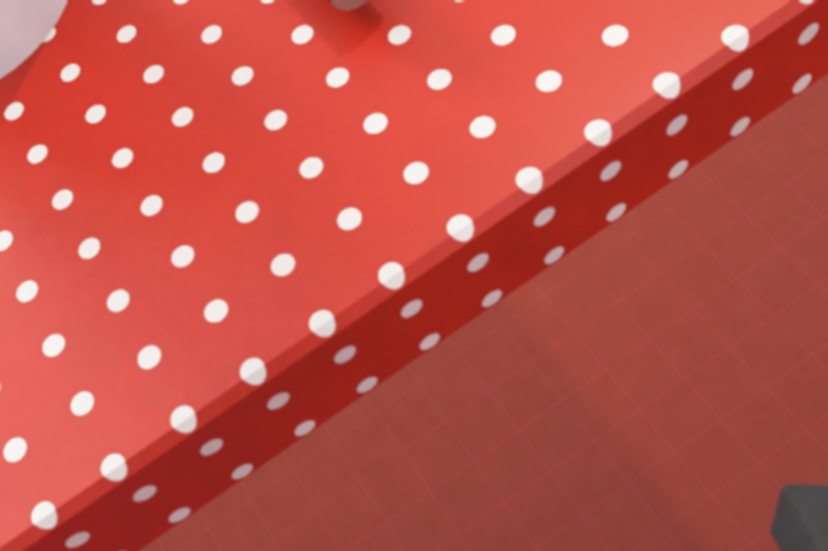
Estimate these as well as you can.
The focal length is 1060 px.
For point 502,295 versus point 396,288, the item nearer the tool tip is point 396,288.
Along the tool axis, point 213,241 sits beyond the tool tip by 84 mm.
